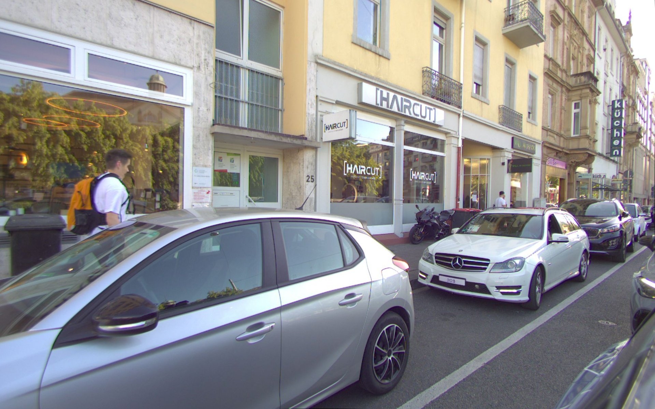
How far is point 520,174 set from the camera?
709 inches

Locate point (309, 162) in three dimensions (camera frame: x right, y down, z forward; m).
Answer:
(-0.31, -0.85, 7.77)

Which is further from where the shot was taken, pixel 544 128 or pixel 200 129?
pixel 544 128

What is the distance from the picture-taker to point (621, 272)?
7301 millimetres

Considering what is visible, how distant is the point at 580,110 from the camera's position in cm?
2242

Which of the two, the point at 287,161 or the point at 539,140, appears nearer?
the point at 287,161

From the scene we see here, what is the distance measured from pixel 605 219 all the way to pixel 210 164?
9980 mm

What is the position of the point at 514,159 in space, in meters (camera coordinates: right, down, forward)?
(8.59, -1.79, 15.19)

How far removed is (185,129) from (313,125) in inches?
114

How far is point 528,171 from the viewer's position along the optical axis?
58.1ft

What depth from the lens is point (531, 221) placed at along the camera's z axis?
6317 millimetres

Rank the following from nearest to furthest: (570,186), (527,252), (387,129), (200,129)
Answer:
(527,252)
(200,129)
(387,129)
(570,186)

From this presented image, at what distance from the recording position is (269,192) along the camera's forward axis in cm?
888

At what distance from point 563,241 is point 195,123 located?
6615 mm

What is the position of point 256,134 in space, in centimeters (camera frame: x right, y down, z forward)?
(-131, -125, 663)

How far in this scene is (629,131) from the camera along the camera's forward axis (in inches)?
1402

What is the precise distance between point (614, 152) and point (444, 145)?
26736 millimetres

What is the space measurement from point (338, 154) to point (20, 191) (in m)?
11.1

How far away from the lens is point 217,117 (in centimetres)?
661

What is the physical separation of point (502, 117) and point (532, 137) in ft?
12.2

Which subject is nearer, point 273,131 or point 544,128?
point 273,131

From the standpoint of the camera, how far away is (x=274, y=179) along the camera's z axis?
340 inches

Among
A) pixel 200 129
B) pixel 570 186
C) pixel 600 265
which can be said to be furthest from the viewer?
pixel 570 186
